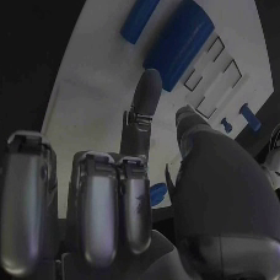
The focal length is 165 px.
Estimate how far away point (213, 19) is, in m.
0.14
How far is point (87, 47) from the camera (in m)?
0.12
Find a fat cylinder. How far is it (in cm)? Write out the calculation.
Position in the image: (179, 46)
Edges: (160, 32), (195, 56)
Size in pixels = sqrt((195 - 160)**2 + (56 - 32)**2) = 42 px
Physical size ~ 3.1 cm
Depth = focal length * physical size / size in pixels = 165 * 3.1 / 42 = 12.2 cm
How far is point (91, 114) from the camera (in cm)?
15.7
